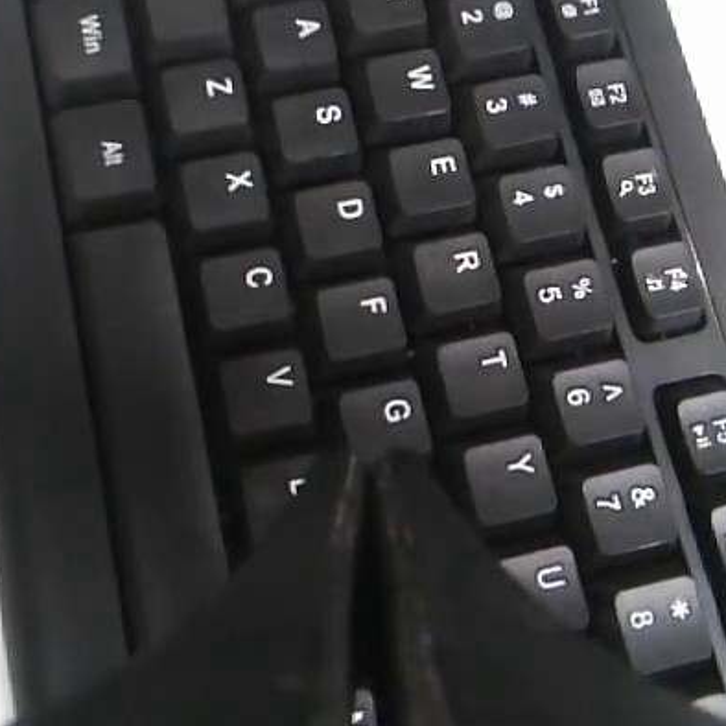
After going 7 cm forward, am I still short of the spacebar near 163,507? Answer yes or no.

no

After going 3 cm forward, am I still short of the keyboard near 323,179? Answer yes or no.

yes

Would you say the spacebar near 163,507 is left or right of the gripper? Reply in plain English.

To grasp the spacebar near 163,507, the jaws have to slide left.

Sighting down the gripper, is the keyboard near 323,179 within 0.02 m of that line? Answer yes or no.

no

